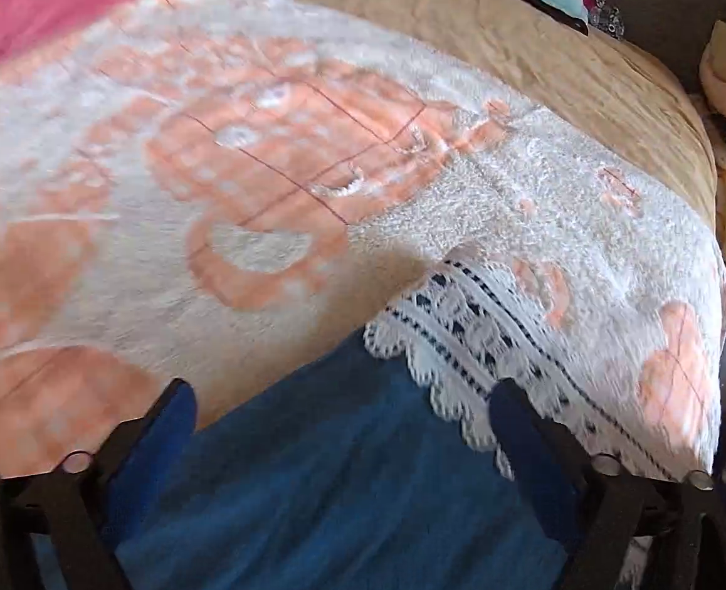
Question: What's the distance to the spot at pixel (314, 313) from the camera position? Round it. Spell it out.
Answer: seventeen centimetres

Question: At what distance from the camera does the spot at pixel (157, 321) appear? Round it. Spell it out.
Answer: fifteen centimetres

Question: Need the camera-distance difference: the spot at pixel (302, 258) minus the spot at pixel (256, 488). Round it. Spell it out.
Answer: six centimetres

